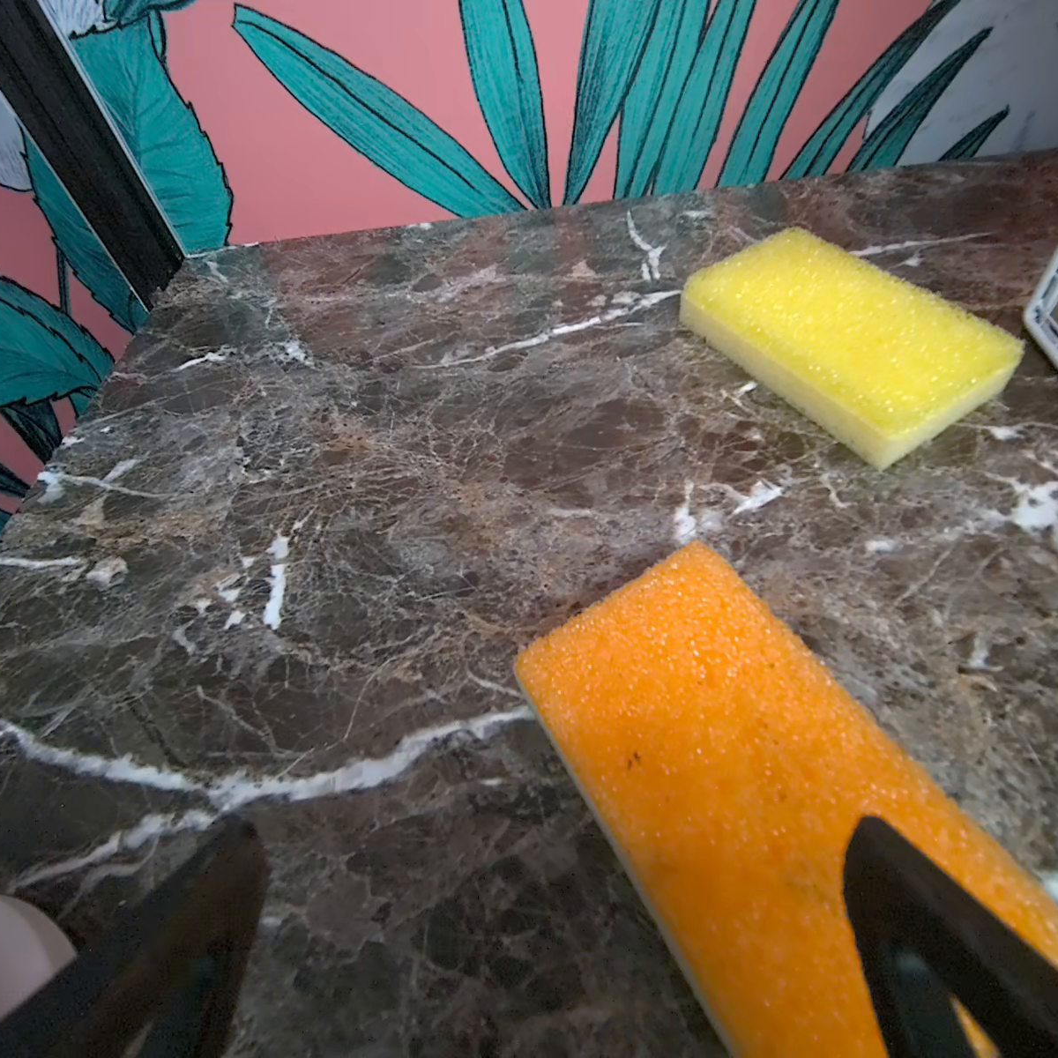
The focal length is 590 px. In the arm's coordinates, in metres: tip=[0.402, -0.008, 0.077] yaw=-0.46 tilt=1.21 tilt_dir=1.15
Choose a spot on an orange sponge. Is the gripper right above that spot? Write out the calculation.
Orange sponge: at (727, 758)
Where the gripper would land: (581, 927)
Offset right in the picture ≈ 0.039 m
Offset up in the picture ≈ 0.028 m
Picture right, in the arm's axes = (cos(yaw), sin(yaw)) = (cos(-0.46), sin(-0.46)) = (0.896, -0.444)
Picture up, in the arm's axes = (-sin(yaw), cos(yaw)) = (0.444, 0.896)
Move = offset right × picture right + offset up × picture up = 0.039 × (0.896, -0.444) + 0.028 × (0.444, 0.896) = (0.047, 0.008) m
Goal = tip + move = (0.402, -0.008) + (0.047, 0.008) = (0.449, 0.000) m
Length of the move = √(0.047² + 0.008²) = 0.048 m
Lined up (within 0.02 m)? 0.048 ≥ 0.02, so no
